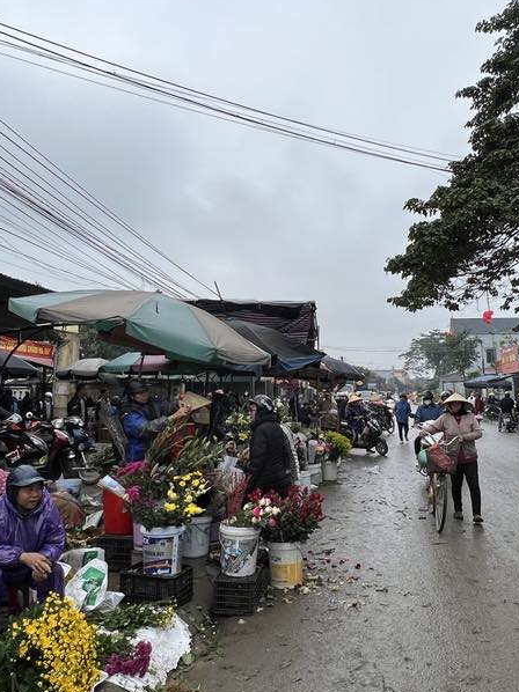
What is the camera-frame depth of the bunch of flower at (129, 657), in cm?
364.6
